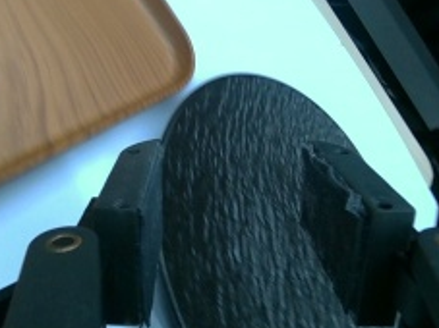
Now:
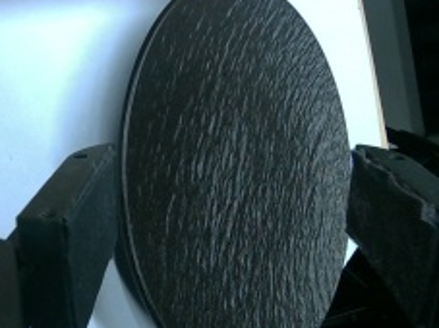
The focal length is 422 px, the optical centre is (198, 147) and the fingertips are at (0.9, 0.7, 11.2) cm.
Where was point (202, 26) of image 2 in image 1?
[199, 132]
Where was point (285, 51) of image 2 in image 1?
[282, 118]
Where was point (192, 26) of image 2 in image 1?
[190, 137]
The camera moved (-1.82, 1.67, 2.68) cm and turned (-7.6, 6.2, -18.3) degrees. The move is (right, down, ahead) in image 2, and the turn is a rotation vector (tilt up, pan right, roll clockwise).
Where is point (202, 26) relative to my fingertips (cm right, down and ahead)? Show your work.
Match in image 1: (199, 132)
Lens distortion: small
Without the rotation = (199, 132) rotated by (7.6, -6.2, 18.3) degrees = (167, 70)
Disparity in y = 70 - 26 = 44 px
Pixels from centre = 70 - 147 = -77 px
Depth = (focal length · move down - pixels from centre · move ahead) / disparity = (422 · 1.67 - (-77) · 2.68) / 44 = (704.74 - (-206.36)) / 44 = 911.1 / 44 = 20.7 cm
Right of the camera = (x - centre x) · depth / focal length = (202 - 198) · 20.7 / 422 = 0.2 cm
Down from the camera = (y - centre y) · depth / focal length = (26 - 147) · 20.7 / 422 = -5.9 cm
Offset = (right, down, depth) - fingertips = (0.2, -5.9, 20.7) - (0.9, 0.7, 11.2) = (-0.7, -6.6, 9.5) cm
Between the fingers? no
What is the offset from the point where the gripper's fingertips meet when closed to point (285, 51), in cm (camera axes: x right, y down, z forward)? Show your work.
Match in image 1: (282, 118)
Lens distortion: small
Without the rotation = (282, 118) rotated by (7.6, -6.2, 18.3) degrees = (251, 84)
Disparity in x = 251 - 285 = -34 px
Pixels from centre = 251 - 198 = 53 px
Depth = (focal length · move right - pixels from centre · move ahead) / disparity = (422 · (-1.82) - 53 · 2.68) / (-34) = (-768.04 - 142.04) / (-34) = -910.08 / (-34) = 26.8 cm
Right of the camera = (x - centre x) · depth / focal length = (285 - 198) · 26.8 / 422 = 5.5 cm
Down from the camera = (y - centre y) · depth / focal length = (51 - 147) · 26.8 / 422 = -6.1 cm
Offset = (right, down, depth) - fingertips = (5.5, -6.1, 26.8) - (0.9, 0.7, 11.2) = (4.6, -6.8, 15.6) cm
Between the fingers? no
